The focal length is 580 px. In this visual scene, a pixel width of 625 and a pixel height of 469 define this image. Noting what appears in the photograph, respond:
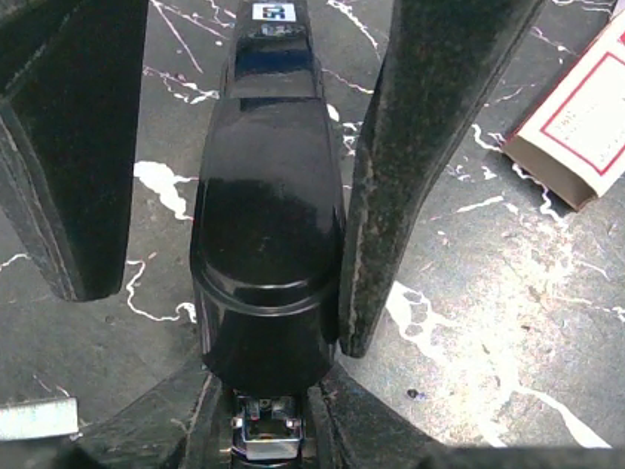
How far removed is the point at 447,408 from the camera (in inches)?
7.85

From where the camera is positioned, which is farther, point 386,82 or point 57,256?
point 57,256

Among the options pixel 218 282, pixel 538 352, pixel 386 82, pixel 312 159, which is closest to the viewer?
pixel 386 82

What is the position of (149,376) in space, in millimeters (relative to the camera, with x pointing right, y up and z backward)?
(-57, -49, -196)

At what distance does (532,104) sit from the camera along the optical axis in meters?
0.231

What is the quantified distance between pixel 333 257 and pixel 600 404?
0.154 meters

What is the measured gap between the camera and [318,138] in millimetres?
120

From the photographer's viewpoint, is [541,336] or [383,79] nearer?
[383,79]

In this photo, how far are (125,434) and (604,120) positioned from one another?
0.197m

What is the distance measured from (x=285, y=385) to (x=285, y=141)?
0.048 m

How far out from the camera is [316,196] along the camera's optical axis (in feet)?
0.345

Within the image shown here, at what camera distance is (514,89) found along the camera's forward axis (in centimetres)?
23.2

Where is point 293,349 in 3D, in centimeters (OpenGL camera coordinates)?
(-0.3, -1.9, -9.7)

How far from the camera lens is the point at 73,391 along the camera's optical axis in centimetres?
19.3

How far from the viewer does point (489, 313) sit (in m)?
0.209

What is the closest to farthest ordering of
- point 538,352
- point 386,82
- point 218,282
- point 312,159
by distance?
point 386,82 < point 218,282 < point 312,159 < point 538,352

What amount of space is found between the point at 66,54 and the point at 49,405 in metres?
0.143

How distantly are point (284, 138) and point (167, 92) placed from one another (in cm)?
12.2

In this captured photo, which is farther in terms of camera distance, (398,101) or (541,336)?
(541,336)

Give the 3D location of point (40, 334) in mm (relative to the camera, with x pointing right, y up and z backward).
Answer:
(-96, -35, -198)

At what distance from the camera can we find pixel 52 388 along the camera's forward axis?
0.193 m

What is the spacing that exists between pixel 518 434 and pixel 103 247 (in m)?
0.157

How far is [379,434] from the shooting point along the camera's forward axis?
0.081 metres
